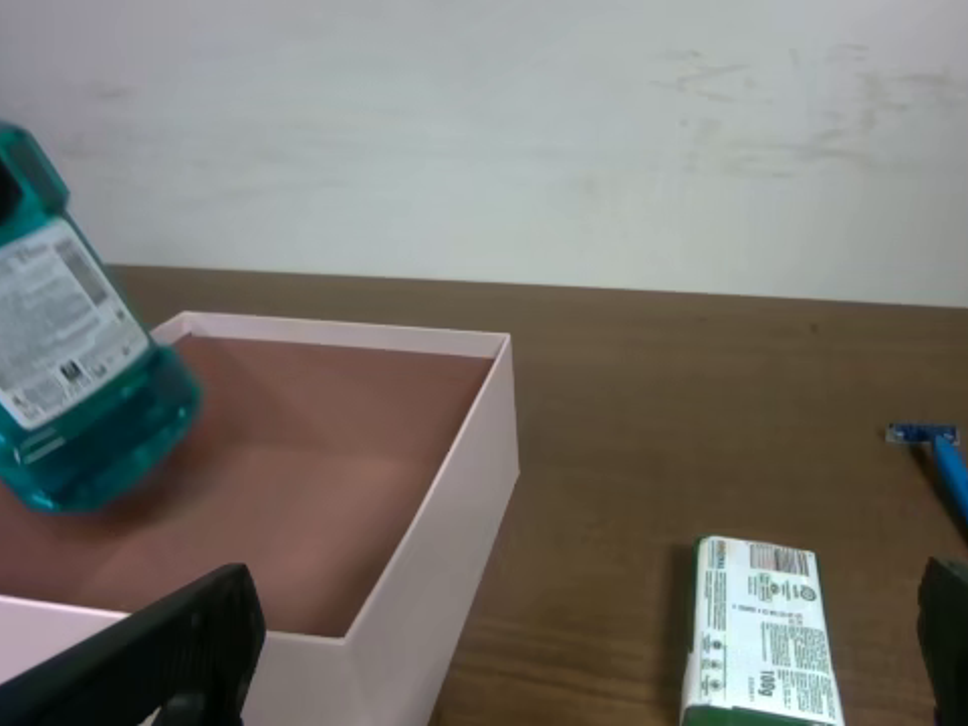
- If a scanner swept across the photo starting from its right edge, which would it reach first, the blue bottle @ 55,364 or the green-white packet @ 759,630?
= the green-white packet
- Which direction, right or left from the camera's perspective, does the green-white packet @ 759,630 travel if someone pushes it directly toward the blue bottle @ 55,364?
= left
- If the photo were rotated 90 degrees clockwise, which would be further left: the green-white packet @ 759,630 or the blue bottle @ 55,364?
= the green-white packet
